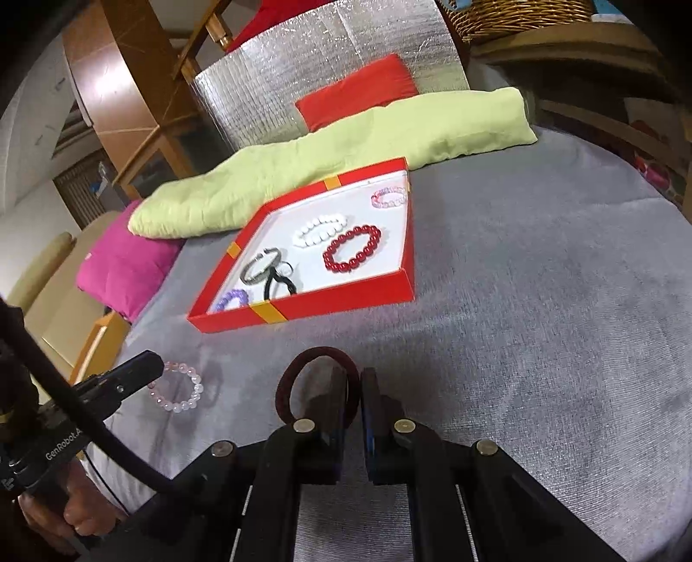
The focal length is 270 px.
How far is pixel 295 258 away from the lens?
12.06 inches

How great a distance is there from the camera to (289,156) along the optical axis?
428 mm

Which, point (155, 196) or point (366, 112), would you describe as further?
point (155, 196)

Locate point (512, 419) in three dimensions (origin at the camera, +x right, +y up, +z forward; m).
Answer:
(0.085, -0.060, 0.112)

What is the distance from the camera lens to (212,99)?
732 mm

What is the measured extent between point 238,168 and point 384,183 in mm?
428

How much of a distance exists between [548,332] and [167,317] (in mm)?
501

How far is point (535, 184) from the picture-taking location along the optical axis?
0.242 m

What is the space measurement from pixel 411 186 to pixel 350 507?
364mm

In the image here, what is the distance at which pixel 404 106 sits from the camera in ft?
1.268

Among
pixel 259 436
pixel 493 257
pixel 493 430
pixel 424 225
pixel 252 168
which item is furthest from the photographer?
pixel 252 168

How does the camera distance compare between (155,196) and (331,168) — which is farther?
(155,196)

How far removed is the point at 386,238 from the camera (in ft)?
0.844

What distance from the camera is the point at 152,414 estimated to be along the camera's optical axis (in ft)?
0.751

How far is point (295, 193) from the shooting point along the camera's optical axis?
421 mm

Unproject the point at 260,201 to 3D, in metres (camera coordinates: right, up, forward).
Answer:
(-0.164, 0.188, 0.437)

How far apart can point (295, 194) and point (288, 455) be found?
43.3 cm
